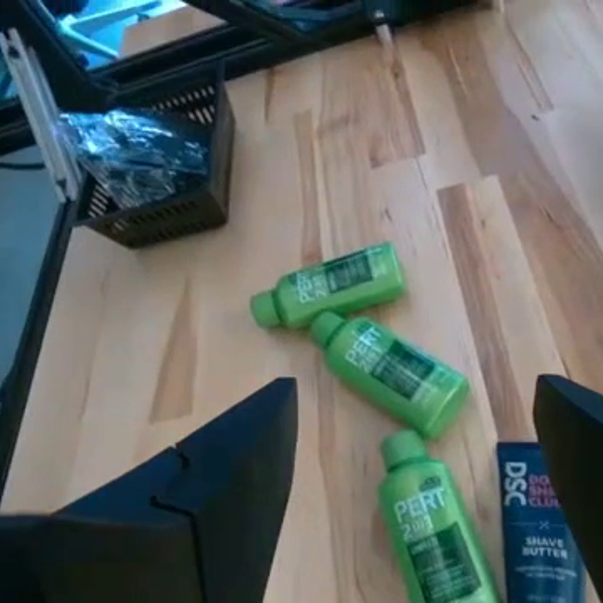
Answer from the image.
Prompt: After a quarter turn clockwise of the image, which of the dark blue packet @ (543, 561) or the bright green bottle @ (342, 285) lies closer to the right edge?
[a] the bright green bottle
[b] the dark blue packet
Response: a

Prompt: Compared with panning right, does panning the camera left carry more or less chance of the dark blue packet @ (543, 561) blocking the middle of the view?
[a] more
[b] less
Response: b

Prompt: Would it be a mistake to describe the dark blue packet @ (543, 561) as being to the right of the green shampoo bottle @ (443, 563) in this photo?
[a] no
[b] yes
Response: a

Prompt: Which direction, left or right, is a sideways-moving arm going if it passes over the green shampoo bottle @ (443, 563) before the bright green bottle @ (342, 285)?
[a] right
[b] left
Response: b

